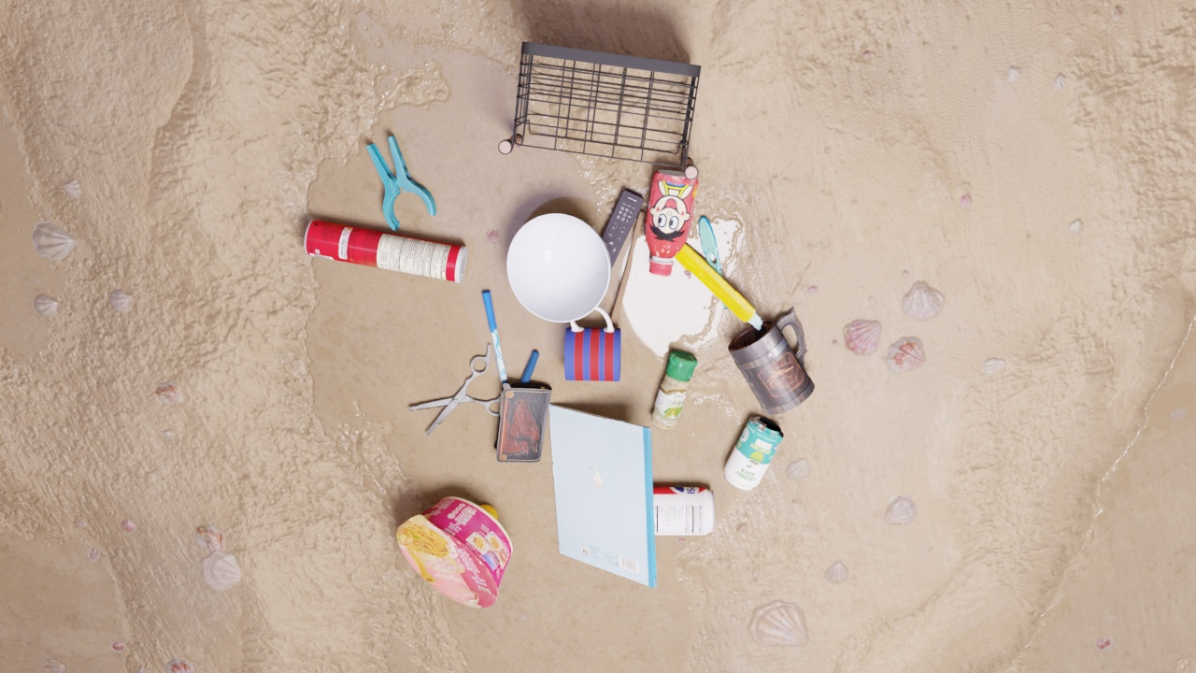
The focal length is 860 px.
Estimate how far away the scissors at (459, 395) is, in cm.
126.2
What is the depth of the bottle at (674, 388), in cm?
122.8
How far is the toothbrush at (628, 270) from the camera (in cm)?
119.1
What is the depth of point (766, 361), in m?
1.156
